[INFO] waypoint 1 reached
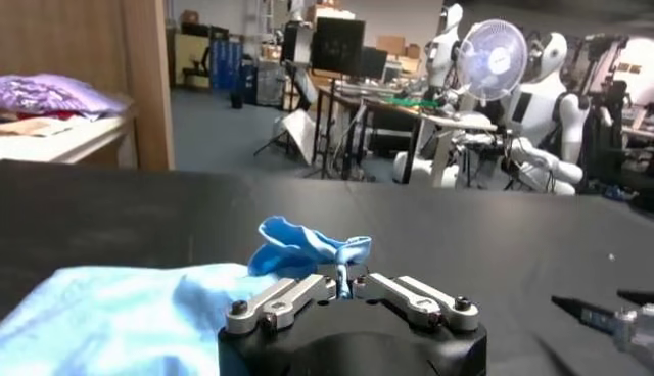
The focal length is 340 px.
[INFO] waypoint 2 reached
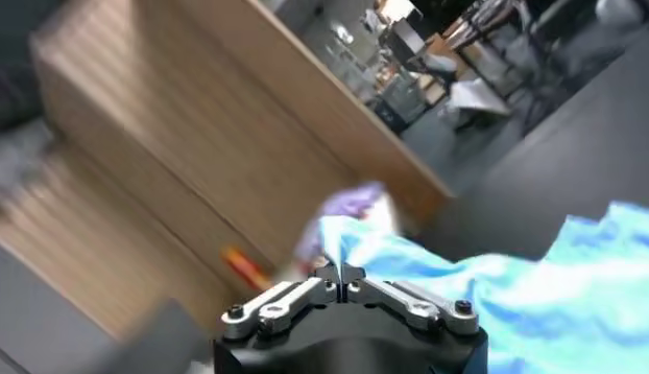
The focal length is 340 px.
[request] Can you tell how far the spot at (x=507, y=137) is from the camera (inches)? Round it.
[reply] ~103 inches.
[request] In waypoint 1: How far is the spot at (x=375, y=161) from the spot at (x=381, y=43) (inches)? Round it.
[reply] ~161 inches.
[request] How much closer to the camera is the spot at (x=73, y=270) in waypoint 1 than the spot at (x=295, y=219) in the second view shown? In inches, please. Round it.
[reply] 45 inches.
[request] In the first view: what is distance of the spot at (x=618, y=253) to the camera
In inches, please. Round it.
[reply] ~20 inches.
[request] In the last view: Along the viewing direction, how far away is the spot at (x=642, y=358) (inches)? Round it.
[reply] ~8 inches.
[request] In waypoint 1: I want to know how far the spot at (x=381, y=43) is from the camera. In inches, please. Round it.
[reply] ~269 inches.
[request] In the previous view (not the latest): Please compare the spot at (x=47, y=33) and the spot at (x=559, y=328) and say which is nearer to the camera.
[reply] The spot at (x=559, y=328).
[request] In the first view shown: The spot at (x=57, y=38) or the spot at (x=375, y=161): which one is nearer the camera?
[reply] The spot at (x=57, y=38).
